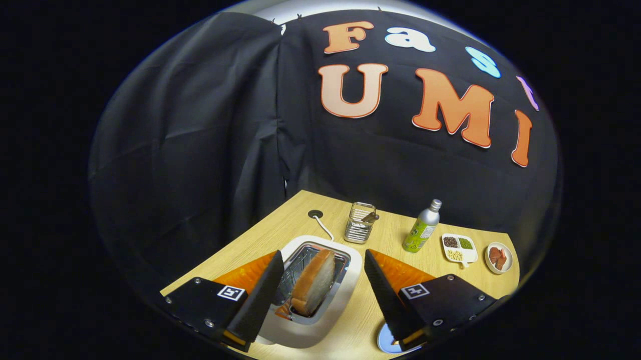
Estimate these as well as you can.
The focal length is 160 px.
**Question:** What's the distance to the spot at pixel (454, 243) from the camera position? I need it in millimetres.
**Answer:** ~402 millimetres

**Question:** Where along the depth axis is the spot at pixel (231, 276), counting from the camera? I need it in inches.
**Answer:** ~3.3 inches

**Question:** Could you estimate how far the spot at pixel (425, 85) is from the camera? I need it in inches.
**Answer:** ~16.2 inches

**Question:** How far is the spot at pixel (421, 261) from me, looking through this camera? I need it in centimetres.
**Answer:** ~36.5 centimetres

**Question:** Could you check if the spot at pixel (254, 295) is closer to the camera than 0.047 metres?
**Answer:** nope

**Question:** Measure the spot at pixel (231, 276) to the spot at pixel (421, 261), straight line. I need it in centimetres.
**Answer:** ~47.9 centimetres

